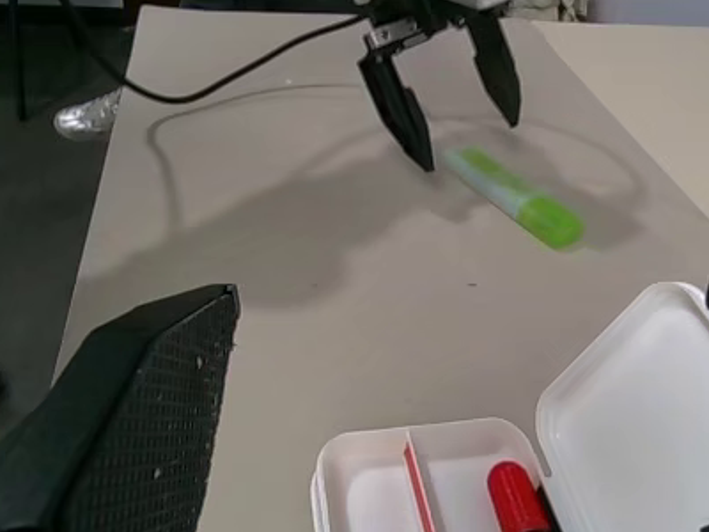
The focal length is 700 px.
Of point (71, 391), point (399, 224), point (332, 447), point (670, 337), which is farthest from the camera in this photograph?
point (399, 224)

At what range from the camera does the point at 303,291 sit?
1.194 ft

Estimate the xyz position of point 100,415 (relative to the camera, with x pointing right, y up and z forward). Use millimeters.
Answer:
(-23, -14, 66)

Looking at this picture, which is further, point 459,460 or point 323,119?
point 323,119

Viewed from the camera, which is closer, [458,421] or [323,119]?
[458,421]

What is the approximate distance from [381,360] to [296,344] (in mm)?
41

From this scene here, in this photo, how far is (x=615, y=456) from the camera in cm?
23.7

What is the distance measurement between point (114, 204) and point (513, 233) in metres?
0.232

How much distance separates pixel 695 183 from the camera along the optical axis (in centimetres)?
47.1

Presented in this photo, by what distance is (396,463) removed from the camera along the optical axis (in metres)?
0.286

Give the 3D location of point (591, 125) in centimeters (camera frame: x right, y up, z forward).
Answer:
(18.4, 10.9, 52.6)

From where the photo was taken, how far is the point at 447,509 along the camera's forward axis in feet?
0.888

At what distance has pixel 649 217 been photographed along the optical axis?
435mm

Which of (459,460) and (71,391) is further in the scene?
(459,460)

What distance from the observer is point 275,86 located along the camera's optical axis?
530 mm

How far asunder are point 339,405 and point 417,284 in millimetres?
91

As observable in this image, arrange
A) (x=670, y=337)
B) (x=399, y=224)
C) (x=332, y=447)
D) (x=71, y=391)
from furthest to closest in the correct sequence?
(x=399, y=224) > (x=332, y=447) > (x=670, y=337) > (x=71, y=391)

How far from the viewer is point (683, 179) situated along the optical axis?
47.4 cm

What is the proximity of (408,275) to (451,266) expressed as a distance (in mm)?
26

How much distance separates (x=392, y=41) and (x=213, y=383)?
33.6cm

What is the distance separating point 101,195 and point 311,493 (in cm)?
23.0

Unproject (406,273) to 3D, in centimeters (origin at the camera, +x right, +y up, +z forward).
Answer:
(2.9, -0.4, 37.8)

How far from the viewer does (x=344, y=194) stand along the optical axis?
43.1 centimetres
